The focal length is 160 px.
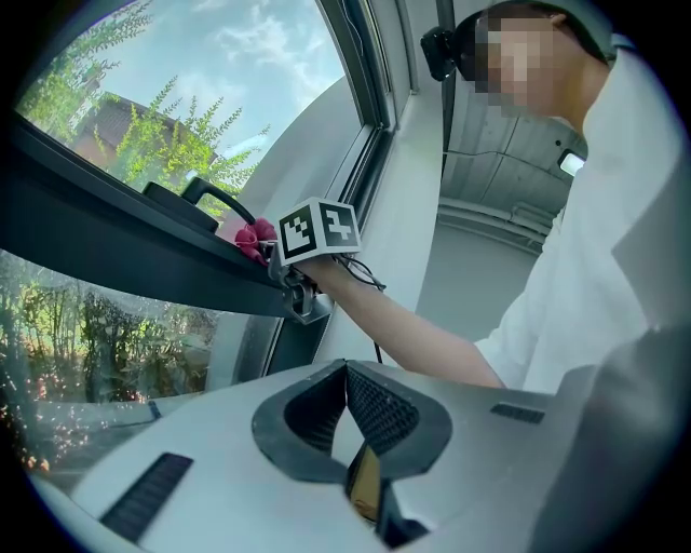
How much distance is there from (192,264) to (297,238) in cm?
14.2

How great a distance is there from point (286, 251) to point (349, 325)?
0.321 metres

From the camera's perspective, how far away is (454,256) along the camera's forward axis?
71.39 inches

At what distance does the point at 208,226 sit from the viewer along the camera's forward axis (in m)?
0.190

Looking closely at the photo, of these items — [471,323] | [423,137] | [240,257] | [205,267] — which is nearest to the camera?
[205,267]

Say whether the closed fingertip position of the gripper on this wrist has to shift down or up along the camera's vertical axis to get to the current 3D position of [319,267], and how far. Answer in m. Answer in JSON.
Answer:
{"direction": "up", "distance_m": 0.070}

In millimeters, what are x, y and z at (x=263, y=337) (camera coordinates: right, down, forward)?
(-260, 189, 487)

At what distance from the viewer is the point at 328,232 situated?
0.563 ft

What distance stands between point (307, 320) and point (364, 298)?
0.322ft

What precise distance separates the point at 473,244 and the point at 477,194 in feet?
2.104

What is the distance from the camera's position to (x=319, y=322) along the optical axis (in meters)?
0.454

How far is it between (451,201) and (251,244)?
2092 millimetres

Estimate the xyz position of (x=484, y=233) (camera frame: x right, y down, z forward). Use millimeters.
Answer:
(1838, -602, 1693)

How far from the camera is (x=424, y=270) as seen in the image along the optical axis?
1.378ft

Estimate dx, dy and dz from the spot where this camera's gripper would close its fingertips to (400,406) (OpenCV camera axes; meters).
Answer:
(0.018, 0.004, -0.050)

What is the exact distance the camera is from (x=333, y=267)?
0.686ft

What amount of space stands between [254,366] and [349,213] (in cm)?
56.4

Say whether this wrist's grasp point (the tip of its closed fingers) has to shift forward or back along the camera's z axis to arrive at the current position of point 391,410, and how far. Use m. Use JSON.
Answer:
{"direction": "back", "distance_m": 0.045}

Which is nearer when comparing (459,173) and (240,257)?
(240,257)

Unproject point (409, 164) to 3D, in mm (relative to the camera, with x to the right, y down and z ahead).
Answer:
(255, -444, 524)

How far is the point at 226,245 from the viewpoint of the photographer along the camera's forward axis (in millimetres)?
201

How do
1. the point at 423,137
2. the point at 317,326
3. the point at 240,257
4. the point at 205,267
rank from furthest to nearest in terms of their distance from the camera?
the point at 423,137 → the point at 317,326 → the point at 240,257 → the point at 205,267

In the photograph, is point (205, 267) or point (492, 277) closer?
point (205, 267)

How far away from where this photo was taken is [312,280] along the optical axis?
0.816ft

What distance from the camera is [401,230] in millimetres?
472

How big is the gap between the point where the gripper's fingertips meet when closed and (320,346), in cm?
38.4

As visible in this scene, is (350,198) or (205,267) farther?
(350,198)
